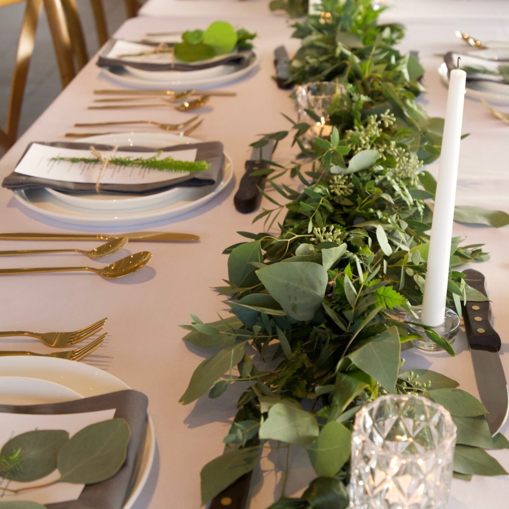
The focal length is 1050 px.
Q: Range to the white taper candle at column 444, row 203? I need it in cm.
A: 96 cm.
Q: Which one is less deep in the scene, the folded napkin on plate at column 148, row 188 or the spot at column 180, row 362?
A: The spot at column 180, row 362.
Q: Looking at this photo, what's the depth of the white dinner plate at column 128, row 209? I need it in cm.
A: 124 cm.
